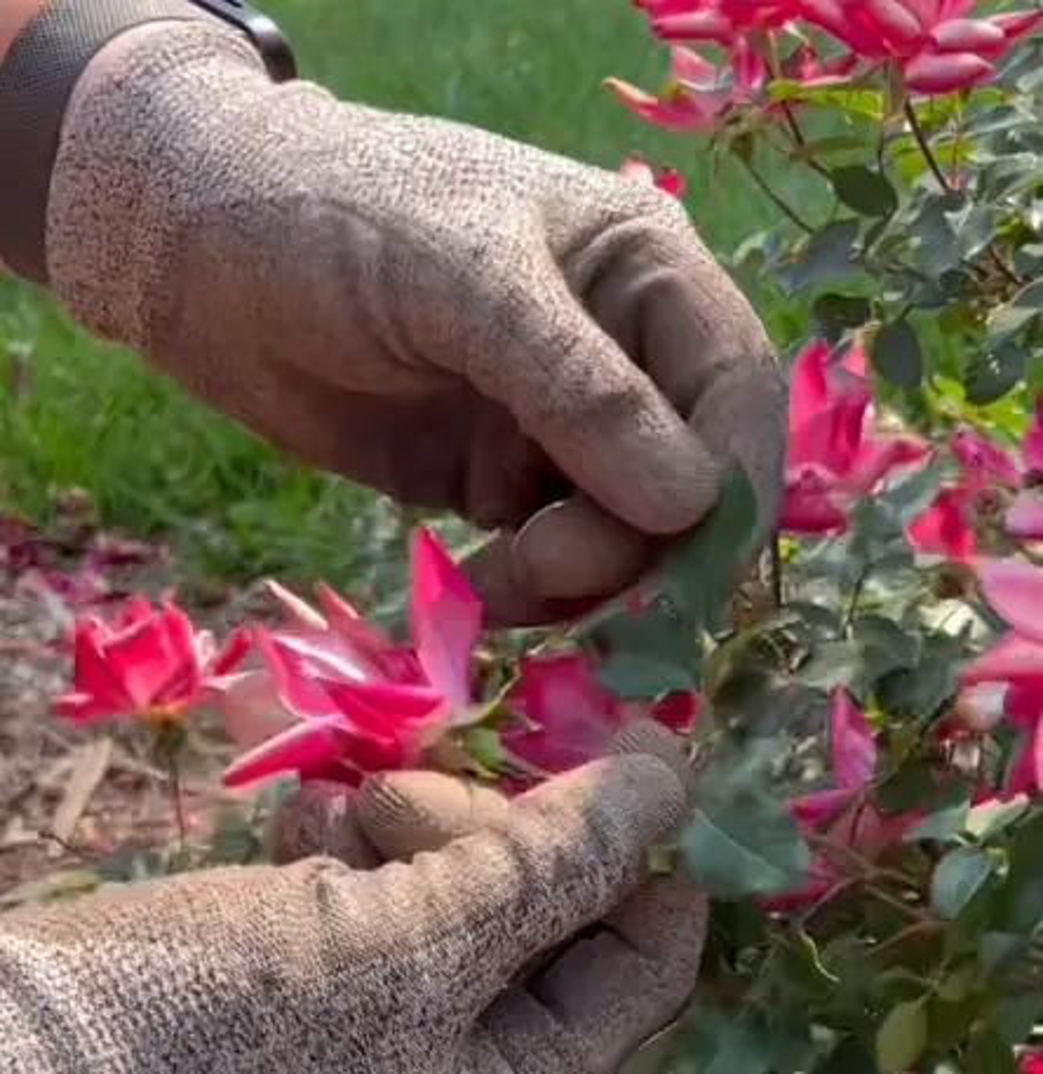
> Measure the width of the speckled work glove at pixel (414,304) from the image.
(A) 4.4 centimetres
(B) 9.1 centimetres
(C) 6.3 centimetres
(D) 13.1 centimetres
B
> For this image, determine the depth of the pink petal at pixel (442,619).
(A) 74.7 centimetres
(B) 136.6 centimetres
A
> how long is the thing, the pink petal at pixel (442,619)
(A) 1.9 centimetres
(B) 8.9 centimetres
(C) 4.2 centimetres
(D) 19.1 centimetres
C
